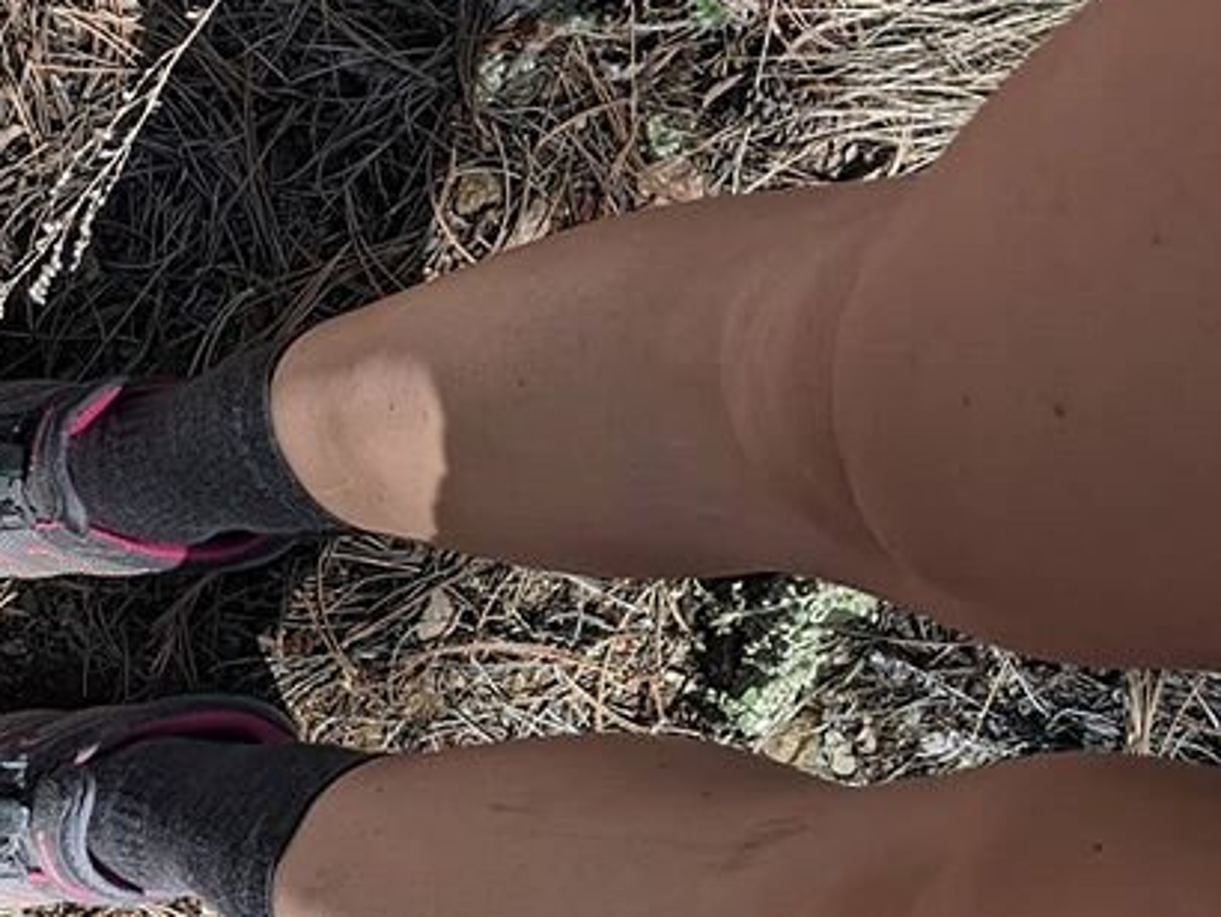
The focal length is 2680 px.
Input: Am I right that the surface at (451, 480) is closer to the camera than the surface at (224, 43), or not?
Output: Yep.
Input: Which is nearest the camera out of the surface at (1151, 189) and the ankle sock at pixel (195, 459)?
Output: The surface at (1151, 189).
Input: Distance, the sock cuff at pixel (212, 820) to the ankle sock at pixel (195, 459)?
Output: 140 mm.
